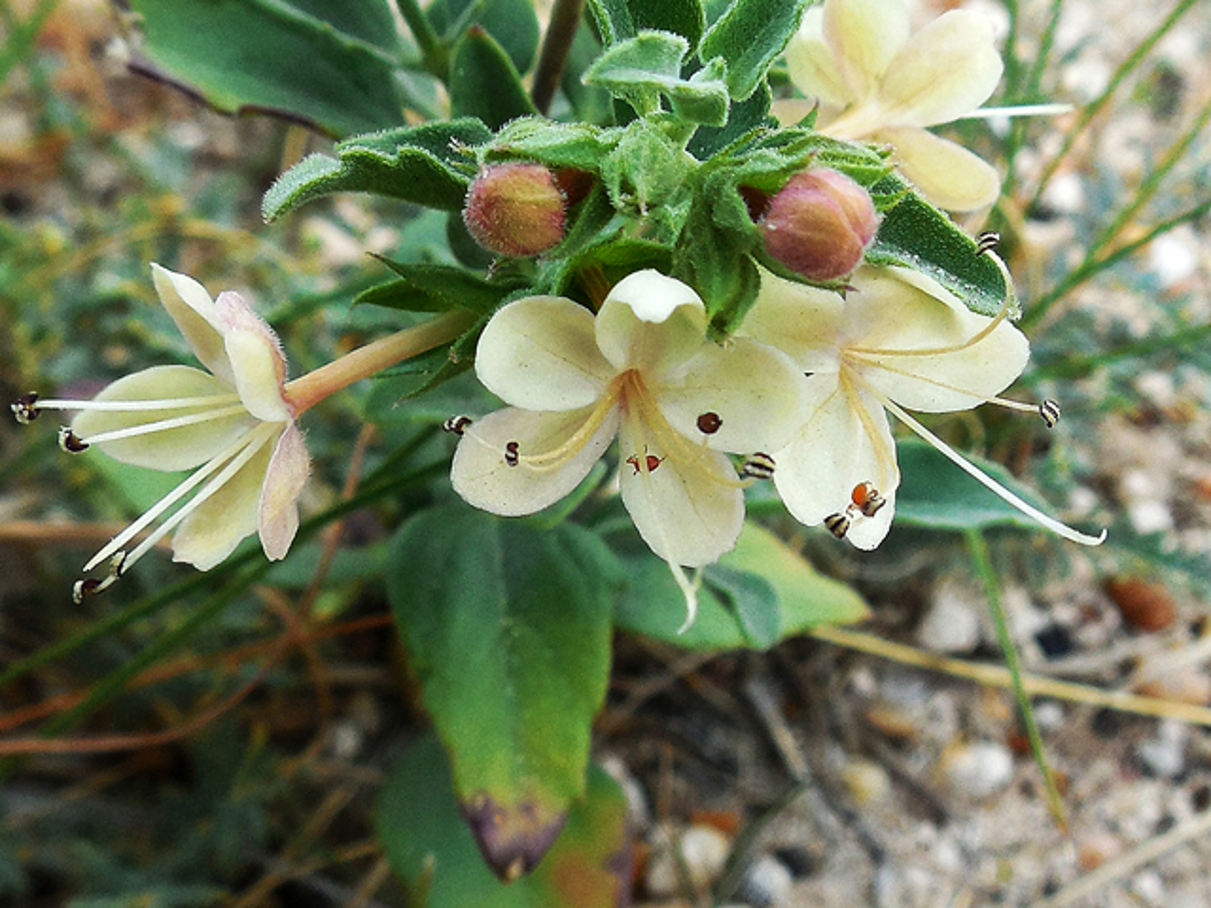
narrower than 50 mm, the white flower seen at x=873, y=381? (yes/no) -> Yes
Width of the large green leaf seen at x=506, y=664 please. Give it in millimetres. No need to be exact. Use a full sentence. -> The large green leaf seen at x=506, y=664 is approximately 18 mm in width.
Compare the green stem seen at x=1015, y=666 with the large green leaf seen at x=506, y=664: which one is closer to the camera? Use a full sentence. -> For the green stem seen at x=1015, y=666 versus the large green leaf seen at x=506, y=664, closer to the camera is the large green leaf.
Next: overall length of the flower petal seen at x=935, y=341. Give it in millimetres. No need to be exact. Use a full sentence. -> Along its longest axis, the flower petal seen at x=935, y=341 measures 14 mm.
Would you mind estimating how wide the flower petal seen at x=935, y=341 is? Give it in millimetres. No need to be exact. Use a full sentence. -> A grasp on the flower petal seen at x=935, y=341 requires a jaw opening of about 9 mm.
